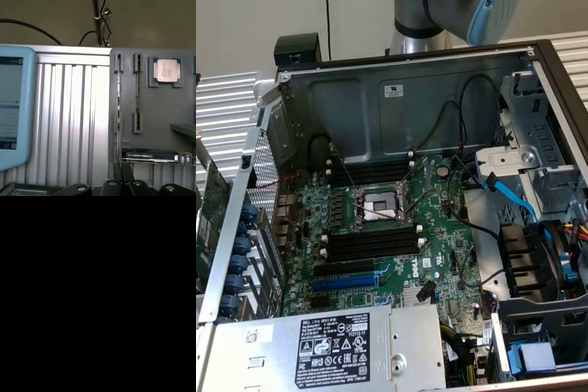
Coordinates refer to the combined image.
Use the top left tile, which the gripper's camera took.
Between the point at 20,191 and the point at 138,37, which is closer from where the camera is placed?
the point at 20,191

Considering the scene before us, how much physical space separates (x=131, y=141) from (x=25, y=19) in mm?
1222

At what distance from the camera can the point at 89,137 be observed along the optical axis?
0.358m

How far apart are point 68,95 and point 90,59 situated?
0.083m

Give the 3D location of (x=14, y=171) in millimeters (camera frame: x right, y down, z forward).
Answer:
(-159, 140, 357)

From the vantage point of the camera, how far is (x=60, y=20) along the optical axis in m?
1.246

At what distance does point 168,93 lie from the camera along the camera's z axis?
1.142 feet

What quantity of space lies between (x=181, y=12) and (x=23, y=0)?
1.065 metres

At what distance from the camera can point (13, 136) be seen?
0.330m

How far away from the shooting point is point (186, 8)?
1225mm

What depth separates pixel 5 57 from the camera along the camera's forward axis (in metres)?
0.340

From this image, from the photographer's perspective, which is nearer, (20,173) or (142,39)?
(20,173)

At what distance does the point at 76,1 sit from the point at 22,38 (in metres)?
0.435

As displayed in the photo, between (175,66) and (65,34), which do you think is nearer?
(175,66)

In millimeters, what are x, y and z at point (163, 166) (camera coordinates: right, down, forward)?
(127, 133, 350)

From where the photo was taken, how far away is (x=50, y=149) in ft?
1.177

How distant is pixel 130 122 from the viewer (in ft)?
1.138
